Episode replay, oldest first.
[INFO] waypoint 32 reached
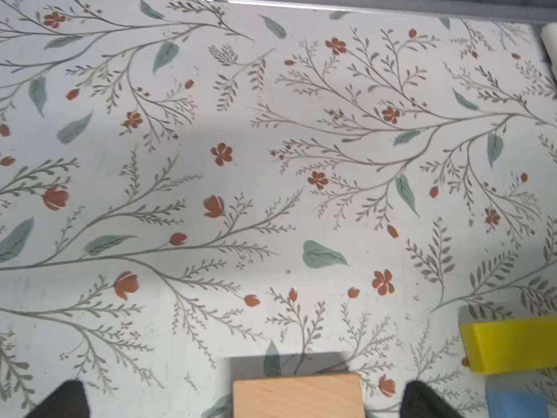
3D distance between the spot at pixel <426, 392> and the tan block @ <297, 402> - 12.9 centimetres.
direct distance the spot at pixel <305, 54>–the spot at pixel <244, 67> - 5.6 centimetres.
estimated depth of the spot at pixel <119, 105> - 25.3 centimetres.
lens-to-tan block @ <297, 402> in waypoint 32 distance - 20.4 centimetres.
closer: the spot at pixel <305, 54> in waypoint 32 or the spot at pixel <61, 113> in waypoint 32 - The spot at pixel <61, 113> in waypoint 32.
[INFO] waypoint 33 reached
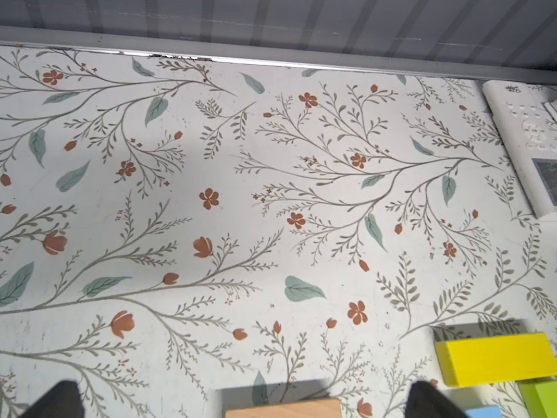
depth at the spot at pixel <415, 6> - 39.4 centimetres.
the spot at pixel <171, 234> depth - 26.3 centimetres.
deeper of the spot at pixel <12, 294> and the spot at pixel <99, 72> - The spot at pixel <99, 72>.
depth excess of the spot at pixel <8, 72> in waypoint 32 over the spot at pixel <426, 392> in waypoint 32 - 14.8 centimetres.
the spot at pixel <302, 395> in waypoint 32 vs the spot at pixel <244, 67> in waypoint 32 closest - The spot at pixel <302, 395> in waypoint 32.
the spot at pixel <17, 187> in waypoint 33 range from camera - 24.4 centimetres.
